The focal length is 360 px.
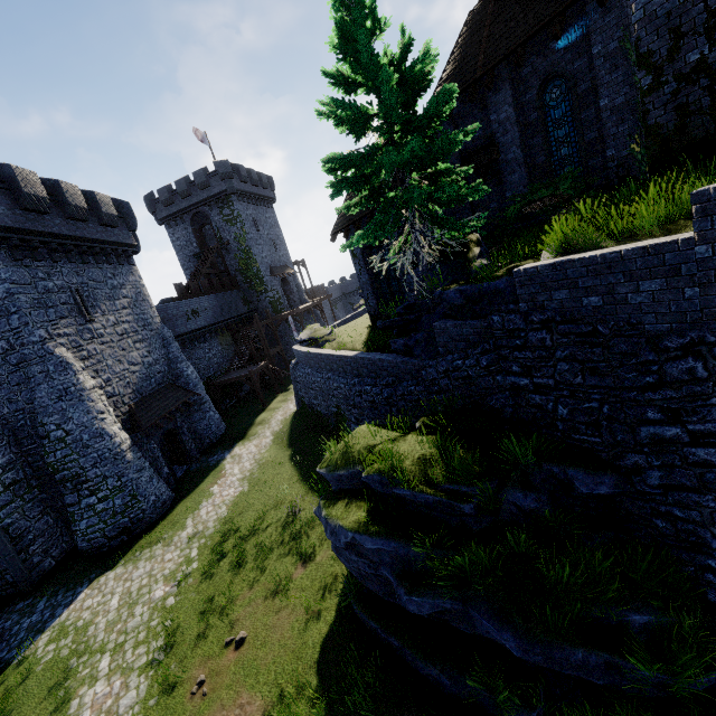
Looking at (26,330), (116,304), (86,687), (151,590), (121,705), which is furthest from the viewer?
(116,304)

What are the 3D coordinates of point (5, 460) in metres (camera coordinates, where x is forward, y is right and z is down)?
(15.66, -15.44, 4.48)

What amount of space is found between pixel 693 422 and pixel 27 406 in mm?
22545

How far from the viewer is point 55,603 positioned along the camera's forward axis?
1361 cm

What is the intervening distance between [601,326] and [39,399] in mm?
20692

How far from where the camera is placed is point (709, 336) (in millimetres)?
5352

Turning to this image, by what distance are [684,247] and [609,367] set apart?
2285mm

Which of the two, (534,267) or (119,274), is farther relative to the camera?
(119,274)

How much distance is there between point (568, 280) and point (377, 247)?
13316 millimetres

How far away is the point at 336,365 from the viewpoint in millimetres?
17875

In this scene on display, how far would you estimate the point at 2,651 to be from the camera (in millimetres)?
12008

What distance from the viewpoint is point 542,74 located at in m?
12.5

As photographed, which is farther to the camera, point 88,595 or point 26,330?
point 26,330

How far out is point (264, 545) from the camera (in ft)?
42.2

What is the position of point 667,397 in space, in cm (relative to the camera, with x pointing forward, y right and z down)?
(596, 515, 66)

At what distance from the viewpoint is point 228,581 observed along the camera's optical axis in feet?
39.1

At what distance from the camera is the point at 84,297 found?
18375 mm

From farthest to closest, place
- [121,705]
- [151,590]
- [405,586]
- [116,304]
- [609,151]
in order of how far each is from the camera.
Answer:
[116,304] → [151,590] → [609,151] → [121,705] → [405,586]

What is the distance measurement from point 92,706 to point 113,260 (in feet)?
69.1

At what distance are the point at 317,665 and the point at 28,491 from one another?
16038 mm

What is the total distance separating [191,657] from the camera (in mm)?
9602

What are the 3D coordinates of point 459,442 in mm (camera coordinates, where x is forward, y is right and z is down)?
(7902, 2235, 1864)

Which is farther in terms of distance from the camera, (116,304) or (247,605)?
(116,304)
